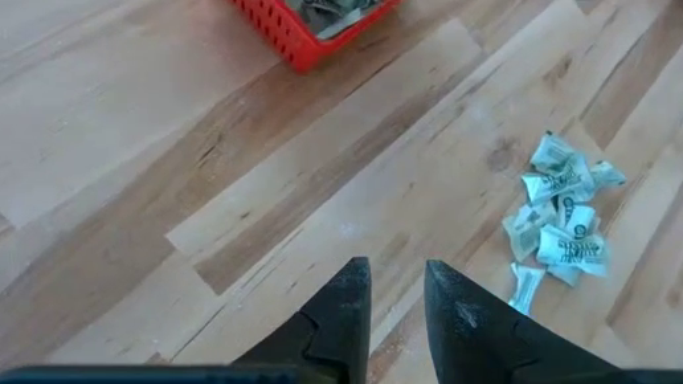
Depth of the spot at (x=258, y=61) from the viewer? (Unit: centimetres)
The spot at (x=258, y=61) sits about 28.0 centimeters away.

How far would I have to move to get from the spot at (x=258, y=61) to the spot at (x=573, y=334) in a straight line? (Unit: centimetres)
~30.4 centimeters

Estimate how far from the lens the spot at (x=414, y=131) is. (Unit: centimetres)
31.0 centimeters, roughly.

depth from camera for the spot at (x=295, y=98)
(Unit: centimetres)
Estimated at 28.4 centimeters.

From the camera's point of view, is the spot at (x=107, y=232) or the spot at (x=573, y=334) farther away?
the spot at (x=573, y=334)

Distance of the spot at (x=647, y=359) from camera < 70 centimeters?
yes

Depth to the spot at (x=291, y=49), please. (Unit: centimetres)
Roughly 26.2 centimeters from the viewpoint.

